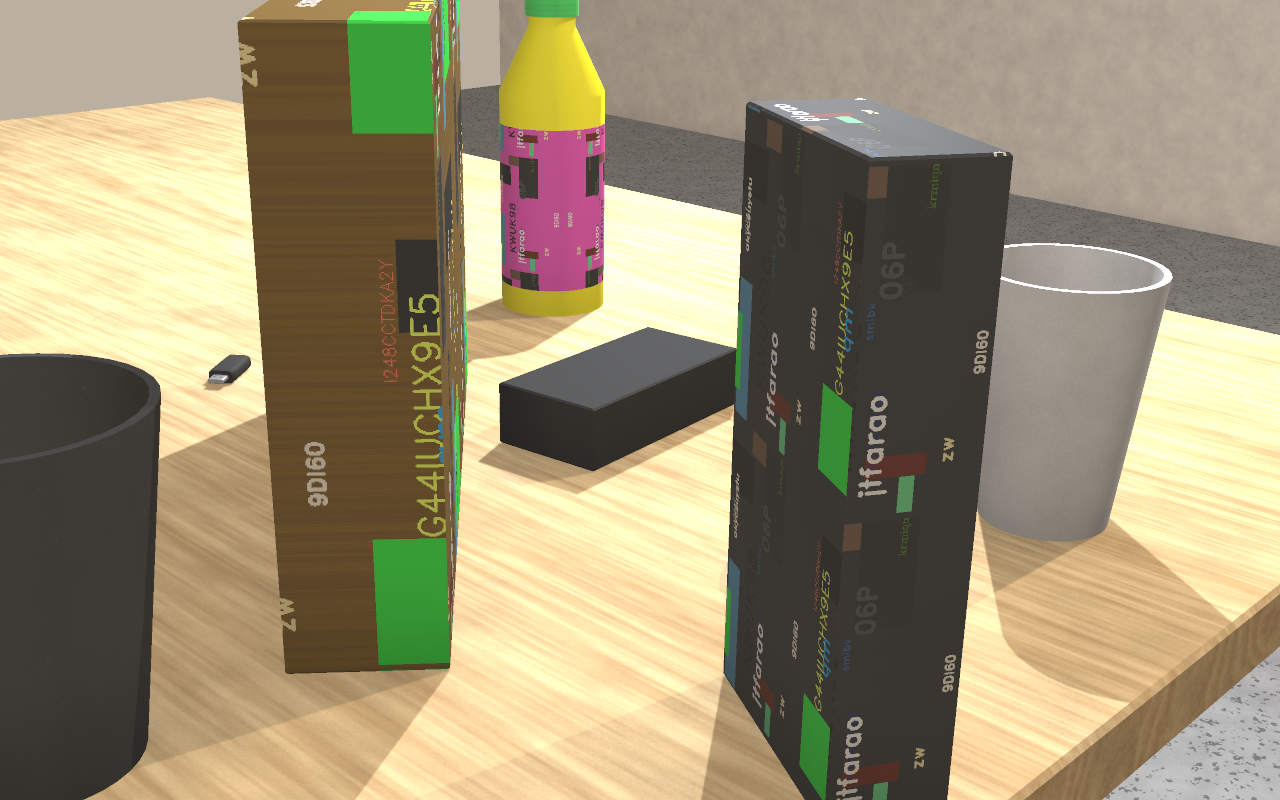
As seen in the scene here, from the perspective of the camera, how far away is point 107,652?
0.408 meters

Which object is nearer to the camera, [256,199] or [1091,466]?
[256,199]

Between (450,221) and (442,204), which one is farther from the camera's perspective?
(450,221)

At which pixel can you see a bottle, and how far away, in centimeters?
(552, 169), 83.1 centimeters

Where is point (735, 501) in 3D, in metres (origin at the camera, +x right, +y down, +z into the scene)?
(0.029, 0.031, 0.463)

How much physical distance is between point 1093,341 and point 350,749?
301 millimetres

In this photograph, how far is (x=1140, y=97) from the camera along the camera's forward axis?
409.6 centimetres

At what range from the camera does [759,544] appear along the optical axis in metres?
0.444

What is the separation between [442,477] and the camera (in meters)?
0.465

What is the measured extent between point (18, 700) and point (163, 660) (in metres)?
0.096

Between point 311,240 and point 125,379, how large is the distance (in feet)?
0.219

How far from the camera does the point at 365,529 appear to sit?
469 millimetres

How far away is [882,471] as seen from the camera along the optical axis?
378 mm

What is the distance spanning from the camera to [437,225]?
445mm

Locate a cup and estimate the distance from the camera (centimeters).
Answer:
(1066, 385), 55.9 centimeters

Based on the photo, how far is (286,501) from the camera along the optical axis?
464 mm

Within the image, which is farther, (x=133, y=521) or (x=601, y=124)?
(x=601, y=124)

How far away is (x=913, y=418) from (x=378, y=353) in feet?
0.544

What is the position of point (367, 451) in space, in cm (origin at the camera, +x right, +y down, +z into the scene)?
(-8.4, 1.6, 46.0)
